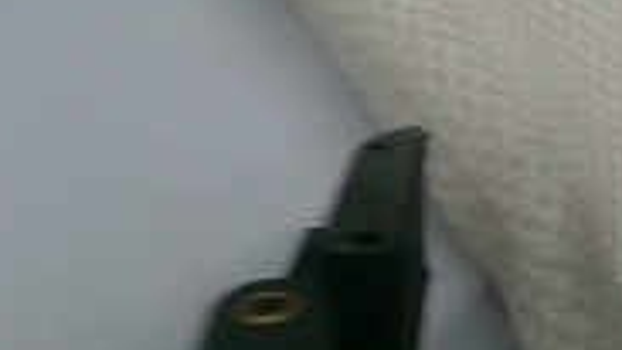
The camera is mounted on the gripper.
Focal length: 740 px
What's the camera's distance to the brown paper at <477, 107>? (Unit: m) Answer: Can't see any brown paper
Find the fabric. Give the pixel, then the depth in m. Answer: <542, 253>, 0.096 m
